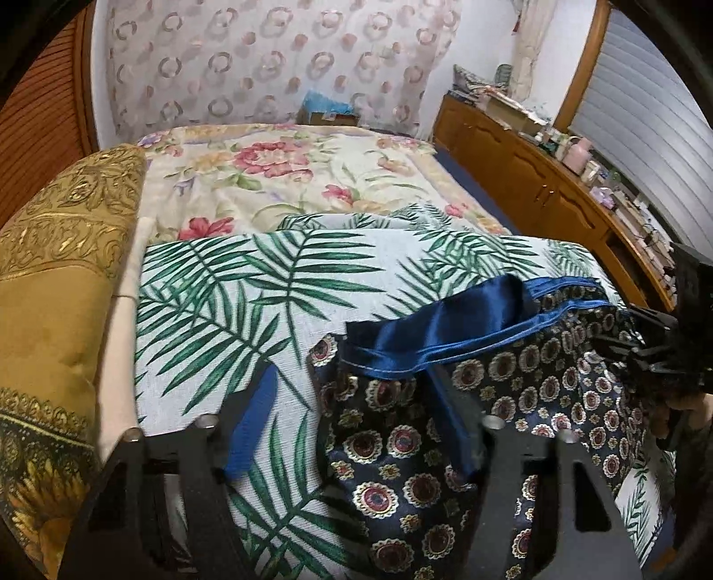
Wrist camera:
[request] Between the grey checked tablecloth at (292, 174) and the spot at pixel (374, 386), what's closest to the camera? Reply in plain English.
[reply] This image doesn't seem to have a grey checked tablecloth in it.
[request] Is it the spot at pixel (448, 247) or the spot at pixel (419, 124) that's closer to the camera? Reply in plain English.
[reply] The spot at pixel (448, 247) is nearer.
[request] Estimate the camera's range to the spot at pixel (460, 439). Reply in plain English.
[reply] The depth is 2.7 in.
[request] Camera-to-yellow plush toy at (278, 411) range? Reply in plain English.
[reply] This photo doesn't show any yellow plush toy.
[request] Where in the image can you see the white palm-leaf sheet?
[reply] (250, 286)
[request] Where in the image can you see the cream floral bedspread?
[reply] (285, 179)
